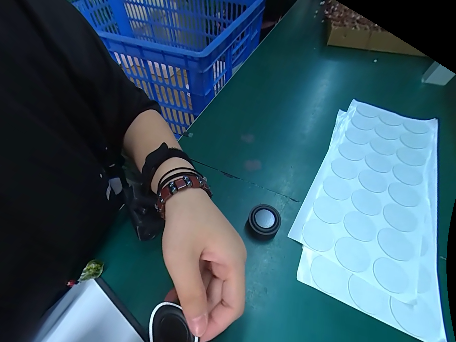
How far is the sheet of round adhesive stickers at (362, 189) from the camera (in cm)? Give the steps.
Edge pixels: (433, 119), (366, 283)
Physical span ≈ 26.2 cm
Span in the image = √((433 − 366)² + (283 − 119)²) = 177 px
Focal length ≈ 200 px
Depth = focal length × physical span ÷ span in the image = 200 × 26.2 ÷ 177 = 29.6 cm
